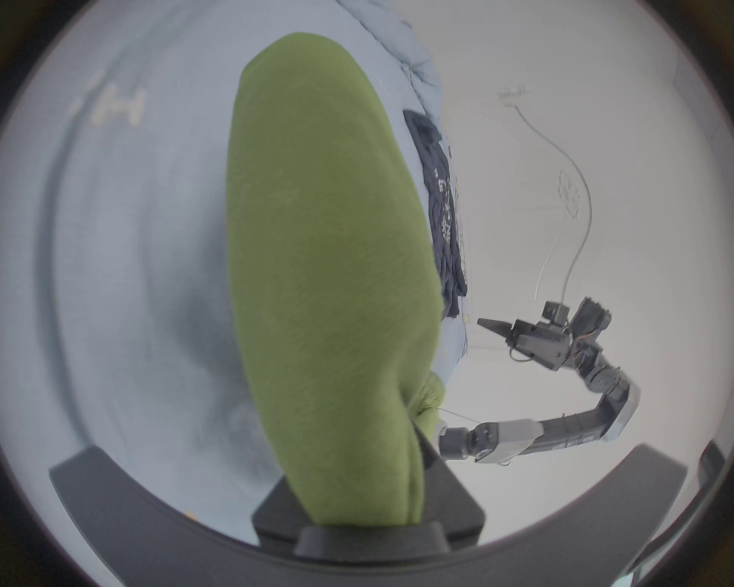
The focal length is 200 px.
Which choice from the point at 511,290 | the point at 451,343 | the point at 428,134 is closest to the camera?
the point at 428,134

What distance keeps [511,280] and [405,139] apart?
0.75 m

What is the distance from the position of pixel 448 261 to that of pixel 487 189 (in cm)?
65.6

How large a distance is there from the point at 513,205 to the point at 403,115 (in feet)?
2.33

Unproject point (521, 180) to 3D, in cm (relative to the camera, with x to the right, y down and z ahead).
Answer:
(71.1, -52.1, 68.7)

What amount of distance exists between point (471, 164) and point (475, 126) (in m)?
0.25

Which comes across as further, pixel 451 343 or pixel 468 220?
pixel 468 220

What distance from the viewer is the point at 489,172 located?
77.1 cm

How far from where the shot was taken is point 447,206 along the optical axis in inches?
21.14

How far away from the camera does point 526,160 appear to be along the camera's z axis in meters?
0.66

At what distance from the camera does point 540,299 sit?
2.254 feet

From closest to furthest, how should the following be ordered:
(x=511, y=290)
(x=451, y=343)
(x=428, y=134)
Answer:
1. (x=428, y=134)
2. (x=451, y=343)
3. (x=511, y=290)

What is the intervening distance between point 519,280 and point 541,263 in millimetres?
128

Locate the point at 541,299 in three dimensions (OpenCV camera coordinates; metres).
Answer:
(0.751, 0.024, 0.684)

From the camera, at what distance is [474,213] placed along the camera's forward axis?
2.729 ft

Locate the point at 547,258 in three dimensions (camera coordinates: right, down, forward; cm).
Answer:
(78.1, -15.2, 66.6)

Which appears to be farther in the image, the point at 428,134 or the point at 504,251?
the point at 504,251

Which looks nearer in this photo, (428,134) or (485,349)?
(428,134)

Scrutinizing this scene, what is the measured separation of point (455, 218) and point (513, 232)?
375 millimetres

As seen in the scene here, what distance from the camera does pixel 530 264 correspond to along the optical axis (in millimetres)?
709

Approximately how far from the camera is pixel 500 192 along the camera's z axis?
75.2 cm

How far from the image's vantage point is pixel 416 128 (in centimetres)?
36.0

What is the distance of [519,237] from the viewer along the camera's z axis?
72.3 cm
